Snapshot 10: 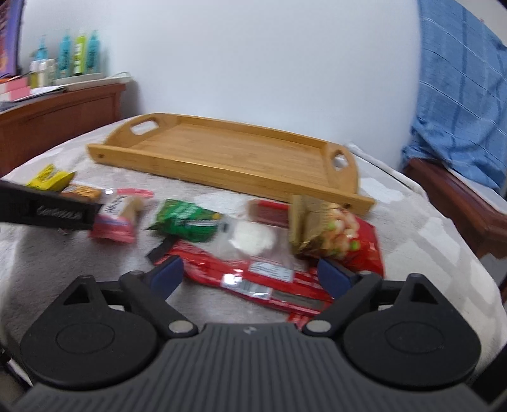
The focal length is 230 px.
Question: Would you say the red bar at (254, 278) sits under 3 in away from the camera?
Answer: no

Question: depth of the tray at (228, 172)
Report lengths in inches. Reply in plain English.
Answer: Looking through the camera, the tray at (228, 172) is about 10.0 in away.

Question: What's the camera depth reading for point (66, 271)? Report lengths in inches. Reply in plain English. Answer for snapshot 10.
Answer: The picture puts point (66, 271) at a depth of 5.7 in.

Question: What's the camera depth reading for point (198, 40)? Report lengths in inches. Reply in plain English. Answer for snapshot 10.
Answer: Point (198, 40) is at a depth of 23.9 in.

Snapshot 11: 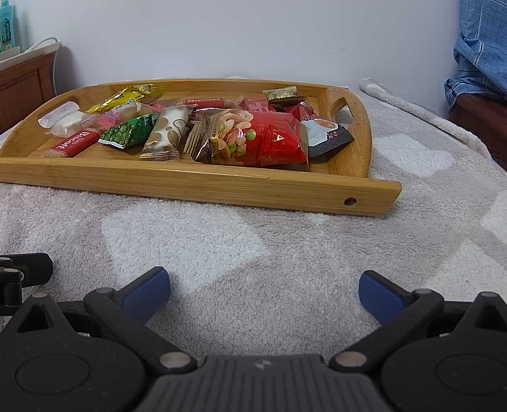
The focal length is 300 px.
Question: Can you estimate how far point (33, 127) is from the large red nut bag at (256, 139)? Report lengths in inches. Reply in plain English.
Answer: The segment joining the large red nut bag at (256, 139) and point (33, 127) has a length of 10.4 in.

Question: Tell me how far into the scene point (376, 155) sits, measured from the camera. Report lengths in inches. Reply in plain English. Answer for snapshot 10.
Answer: Relative to the camera, point (376, 155) sits at a depth of 27.3 in.

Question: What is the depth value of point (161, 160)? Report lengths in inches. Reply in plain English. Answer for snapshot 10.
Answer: The distance from the camera to point (161, 160) is 10.2 in.

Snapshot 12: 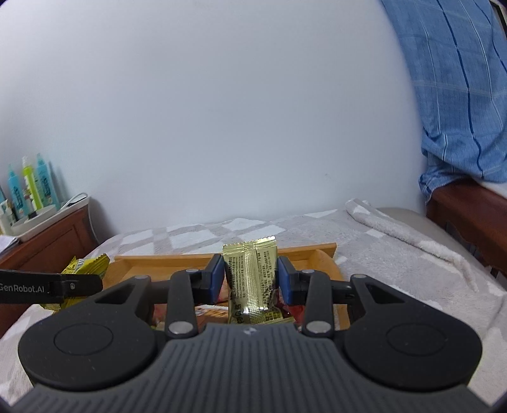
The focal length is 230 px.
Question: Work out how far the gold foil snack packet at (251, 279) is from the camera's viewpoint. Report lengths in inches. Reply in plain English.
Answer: The picture puts the gold foil snack packet at (251, 279) at a depth of 5.3 in.

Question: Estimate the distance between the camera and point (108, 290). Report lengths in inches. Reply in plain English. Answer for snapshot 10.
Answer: In camera coordinates, point (108, 290) has a depth of 2.9 in.

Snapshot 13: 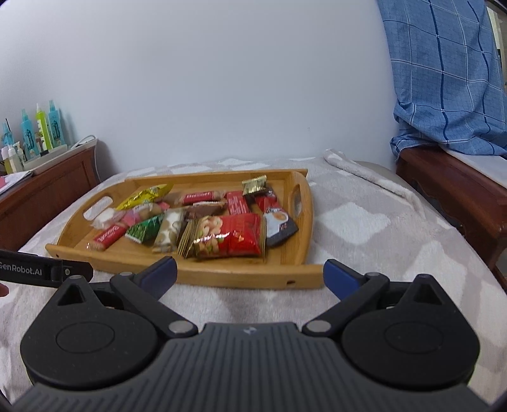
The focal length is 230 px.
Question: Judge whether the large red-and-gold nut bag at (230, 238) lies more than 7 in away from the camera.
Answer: yes

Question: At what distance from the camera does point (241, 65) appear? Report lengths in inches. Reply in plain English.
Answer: The camera sees point (241, 65) at a depth of 22.1 in.

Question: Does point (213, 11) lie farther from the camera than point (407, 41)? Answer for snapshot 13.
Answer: yes

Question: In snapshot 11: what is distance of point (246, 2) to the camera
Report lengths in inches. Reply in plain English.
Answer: The camera is separated from point (246, 2) by 20.7 in.

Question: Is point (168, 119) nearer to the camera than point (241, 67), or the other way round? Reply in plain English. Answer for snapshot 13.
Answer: Comparing point (241, 67) with point (168, 119), the nearer to the camera is point (241, 67).

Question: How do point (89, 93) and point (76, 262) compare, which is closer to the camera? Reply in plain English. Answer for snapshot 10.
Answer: Of point (89, 93) and point (76, 262), the one in front from the camera's view is point (76, 262).

